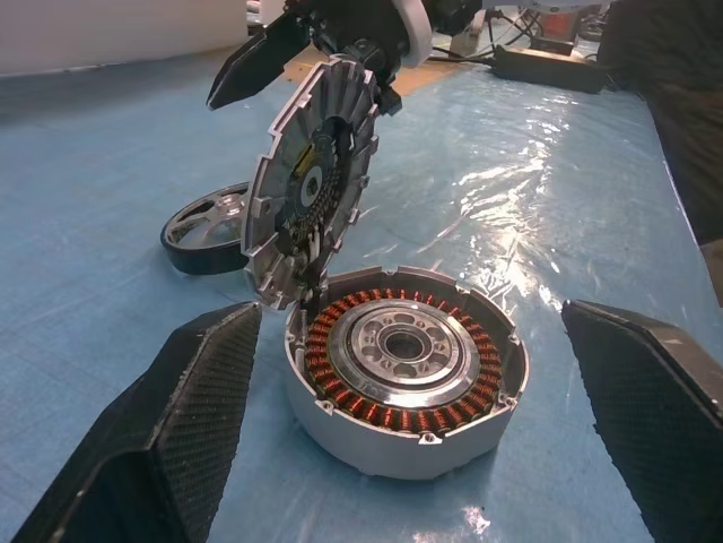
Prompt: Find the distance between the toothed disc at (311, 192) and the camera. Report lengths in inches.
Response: The depth is 6.5 inches.

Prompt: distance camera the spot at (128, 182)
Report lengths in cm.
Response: About 32.2 centimetres.

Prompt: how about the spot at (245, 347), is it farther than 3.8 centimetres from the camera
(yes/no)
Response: Yes.

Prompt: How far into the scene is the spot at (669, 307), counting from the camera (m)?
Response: Roughly 0.270 metres.

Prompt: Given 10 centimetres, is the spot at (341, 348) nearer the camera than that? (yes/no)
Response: No.

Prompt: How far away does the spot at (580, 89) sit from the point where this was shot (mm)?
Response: About 802 millimetres.

